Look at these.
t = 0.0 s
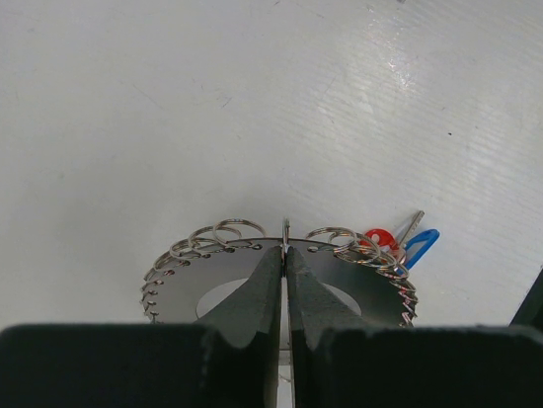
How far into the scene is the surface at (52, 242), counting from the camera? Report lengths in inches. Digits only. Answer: 10.2
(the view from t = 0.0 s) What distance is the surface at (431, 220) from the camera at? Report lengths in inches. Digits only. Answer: 9.3
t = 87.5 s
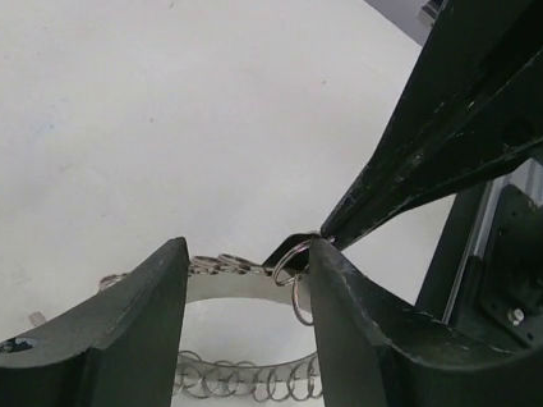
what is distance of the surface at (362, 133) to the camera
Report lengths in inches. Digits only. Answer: 20.2
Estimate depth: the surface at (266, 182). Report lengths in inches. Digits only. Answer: 16.4
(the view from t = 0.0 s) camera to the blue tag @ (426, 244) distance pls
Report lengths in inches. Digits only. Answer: 9.3
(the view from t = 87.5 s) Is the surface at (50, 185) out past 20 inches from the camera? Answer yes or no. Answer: No
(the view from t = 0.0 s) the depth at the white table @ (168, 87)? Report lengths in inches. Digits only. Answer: 9.6
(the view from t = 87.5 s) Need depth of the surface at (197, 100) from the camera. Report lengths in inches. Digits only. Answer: 17.0
